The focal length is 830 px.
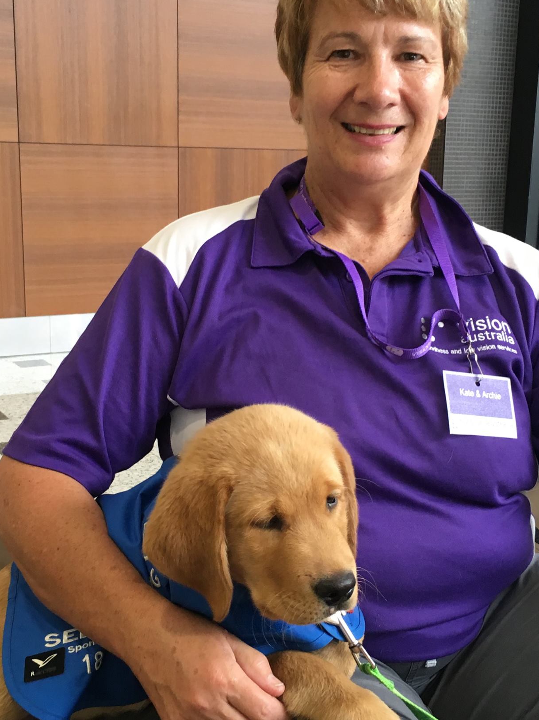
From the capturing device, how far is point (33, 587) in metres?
1.19

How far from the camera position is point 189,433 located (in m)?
1.29

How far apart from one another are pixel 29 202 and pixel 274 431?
429 cm

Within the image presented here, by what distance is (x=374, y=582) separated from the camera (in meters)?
1.21

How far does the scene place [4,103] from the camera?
4782 mm

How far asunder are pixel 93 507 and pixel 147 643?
23cm

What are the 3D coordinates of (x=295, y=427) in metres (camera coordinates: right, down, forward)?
(0.03, 0.09, 1.10)

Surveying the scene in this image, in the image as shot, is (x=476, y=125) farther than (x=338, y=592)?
Yes

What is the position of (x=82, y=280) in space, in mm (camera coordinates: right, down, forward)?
(-1178, -501, 5226)

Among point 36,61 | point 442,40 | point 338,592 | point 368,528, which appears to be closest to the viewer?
point 338,592

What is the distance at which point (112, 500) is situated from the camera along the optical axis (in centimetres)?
125

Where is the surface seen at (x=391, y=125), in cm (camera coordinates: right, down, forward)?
(20, -39, 140)

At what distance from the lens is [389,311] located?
53.8 inches

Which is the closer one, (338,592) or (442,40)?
(338,592)

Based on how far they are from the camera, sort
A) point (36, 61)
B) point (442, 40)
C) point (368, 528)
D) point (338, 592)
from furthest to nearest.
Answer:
point (36, 61) → point (442, 40) → point (368, 528) → point (338, 592)

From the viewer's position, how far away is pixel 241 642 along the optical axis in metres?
1.06

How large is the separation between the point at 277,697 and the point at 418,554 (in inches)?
12.5

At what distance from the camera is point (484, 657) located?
133 centimetres

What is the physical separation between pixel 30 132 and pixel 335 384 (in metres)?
4.16

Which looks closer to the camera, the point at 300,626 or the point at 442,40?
the point at 300,626

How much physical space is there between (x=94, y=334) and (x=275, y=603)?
0.53 meters

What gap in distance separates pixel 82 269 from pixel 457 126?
2.44 m

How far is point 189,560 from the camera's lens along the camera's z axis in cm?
102
